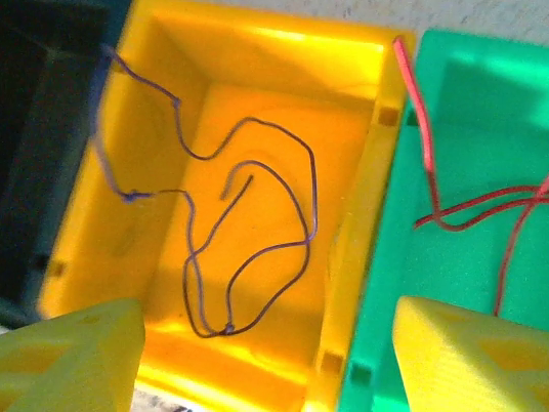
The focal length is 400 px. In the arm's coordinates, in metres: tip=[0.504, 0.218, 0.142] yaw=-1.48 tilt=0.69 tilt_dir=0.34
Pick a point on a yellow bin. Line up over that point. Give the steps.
Yellow bin: at (318, 78)
Going straight down, the gripper lands at: (314, 282)
Gap right in the picture ≈ 0.009 m
Gap up in the picture ≈ 0.097 m
Picture right, in the arm's axes = (cos(yaw), sin(yaw)) = (cos(-1.48), sin(-1.48)) = (0.091, -0.996)
Picture up, in the arm's axes = (-sin(yaw), cos(yaw)) = (0.996, 0.091)
Move = gap right × picture right + gap up × picture up = 0.009 × (0.091, -0.996) + 0.097 × (0.996, 0.091) = (0.097, 0.000) m
Target = tip + move = (0.504, 0.218) + (0.097, 0.000) = (0.601, 0.218) m
Length of the move = √(0.097² + 0.000²) = 0.097 m
Lined up already (within 0.02 m)? 0.097 ≥ 0.02, so no
